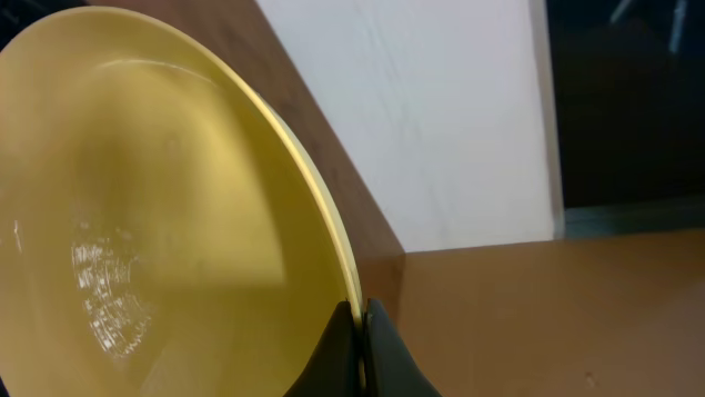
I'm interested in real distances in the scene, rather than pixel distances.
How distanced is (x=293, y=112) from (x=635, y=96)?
1.889ft

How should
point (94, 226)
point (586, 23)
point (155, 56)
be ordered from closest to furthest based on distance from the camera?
point (155, 56), point (94, 226), point (586, 23)

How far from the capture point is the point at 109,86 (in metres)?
0.121

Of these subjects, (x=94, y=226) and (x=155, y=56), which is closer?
(x=155, y=56)

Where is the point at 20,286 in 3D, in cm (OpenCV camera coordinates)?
(-12.9, 3.4, 13.8)

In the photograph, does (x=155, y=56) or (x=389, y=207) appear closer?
(x=155, y=56)

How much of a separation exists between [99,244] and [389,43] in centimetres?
51.6

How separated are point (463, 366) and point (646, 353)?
31.7cm

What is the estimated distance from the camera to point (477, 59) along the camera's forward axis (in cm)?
55.4

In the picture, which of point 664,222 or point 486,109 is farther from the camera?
point 664,222

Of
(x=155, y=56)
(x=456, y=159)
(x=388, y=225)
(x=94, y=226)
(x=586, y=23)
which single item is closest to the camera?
(x=155, y=56)

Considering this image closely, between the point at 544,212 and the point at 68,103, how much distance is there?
831 millimetres

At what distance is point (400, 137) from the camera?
0.693 m

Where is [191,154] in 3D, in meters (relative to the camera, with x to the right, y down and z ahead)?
(-0.053, -0.015, 0.119)

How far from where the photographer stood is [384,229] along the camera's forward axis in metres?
0.877

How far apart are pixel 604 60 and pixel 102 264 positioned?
2.301ft

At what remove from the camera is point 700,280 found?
0.680 meters

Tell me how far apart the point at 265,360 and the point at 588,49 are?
0.656 m

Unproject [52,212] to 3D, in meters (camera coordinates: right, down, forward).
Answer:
(-0.116, 0.006, 0.137)

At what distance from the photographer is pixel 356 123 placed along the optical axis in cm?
68.6

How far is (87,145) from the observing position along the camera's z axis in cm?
13.1

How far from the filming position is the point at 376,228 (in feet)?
2.717

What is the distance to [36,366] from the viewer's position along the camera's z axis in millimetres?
139
